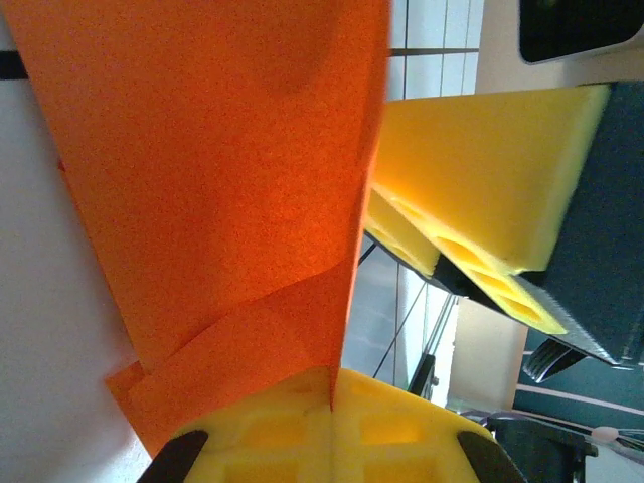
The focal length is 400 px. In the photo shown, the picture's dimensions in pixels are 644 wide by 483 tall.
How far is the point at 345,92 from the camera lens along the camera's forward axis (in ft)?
0.31

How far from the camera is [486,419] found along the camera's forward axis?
378 millimetres

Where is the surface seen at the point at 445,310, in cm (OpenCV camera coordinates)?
(17.1, 9.1, 54.4)

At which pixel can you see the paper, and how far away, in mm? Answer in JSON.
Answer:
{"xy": [222, 181], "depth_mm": 89}

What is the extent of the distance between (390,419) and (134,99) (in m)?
0.08

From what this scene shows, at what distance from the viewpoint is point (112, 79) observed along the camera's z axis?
0.236ft

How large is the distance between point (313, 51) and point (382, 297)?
0.636 ft

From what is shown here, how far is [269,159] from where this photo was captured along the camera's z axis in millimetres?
92

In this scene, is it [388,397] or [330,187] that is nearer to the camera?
[388,397]

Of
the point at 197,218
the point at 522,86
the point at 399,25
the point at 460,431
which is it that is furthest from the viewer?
the point at 522,86

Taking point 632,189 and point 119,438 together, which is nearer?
point 632,189

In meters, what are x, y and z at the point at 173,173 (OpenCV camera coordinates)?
(-0.031, -0.015, 0.084)

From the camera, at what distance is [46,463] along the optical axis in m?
0.08

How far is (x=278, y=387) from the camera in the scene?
0.08 m

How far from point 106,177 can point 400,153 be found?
56mm

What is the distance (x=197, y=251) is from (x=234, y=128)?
0.094 ft

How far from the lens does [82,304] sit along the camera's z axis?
0.253ft

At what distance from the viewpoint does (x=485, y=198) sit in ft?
0.23
